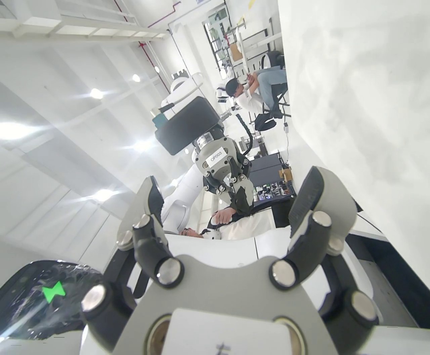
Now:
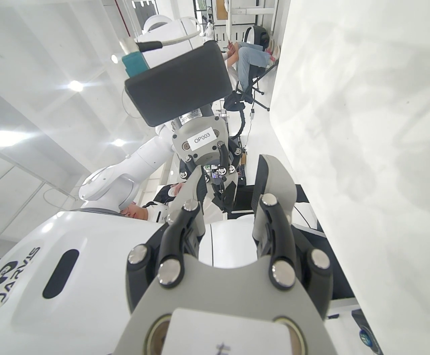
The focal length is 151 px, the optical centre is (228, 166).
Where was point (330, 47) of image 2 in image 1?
[321, 48]
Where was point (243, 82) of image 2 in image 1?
[268, 102]
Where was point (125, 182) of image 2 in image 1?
[179, 207]
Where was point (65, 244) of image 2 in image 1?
hidden
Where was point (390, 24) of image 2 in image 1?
[358, 11]
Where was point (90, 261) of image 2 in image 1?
hidden
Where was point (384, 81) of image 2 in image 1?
[373, 57]
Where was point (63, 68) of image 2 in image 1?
[133, 134]
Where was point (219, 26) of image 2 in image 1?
[237, 65]
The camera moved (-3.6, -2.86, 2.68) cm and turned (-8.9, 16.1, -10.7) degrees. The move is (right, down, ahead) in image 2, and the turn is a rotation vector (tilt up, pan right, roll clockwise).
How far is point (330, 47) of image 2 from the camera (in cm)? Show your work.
In image 1: (321, 48)
Lens distortion: small
With the camera's turn undone = (321, 48) rotated by (8.9, -16.1, 10.7) degrees = (299, 43)
Disparity in x = 299 - 330 = -31 px
Pixels from centre = 299 - 228 = 71 px
Depth = (focal length * move right - pixels from centre * move ahead) / disparity = (151 * (-3.6) - 71 * 2.68) / (-31) = (-543.6 - 190.28) / (-31) = -733.88 / (-31) = 23.7 cm
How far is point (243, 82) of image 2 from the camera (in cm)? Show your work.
In image 1: (268, 102)
Lens distortion: small
With the camera's turn undone = (268, 102) rotated by (8.9, -16.1, 10.7) degrees = (240, 81)
Disparity in x = 240 - 243 = -3 px, too small to triangulate
Depth by eye ~ 203.6 cm
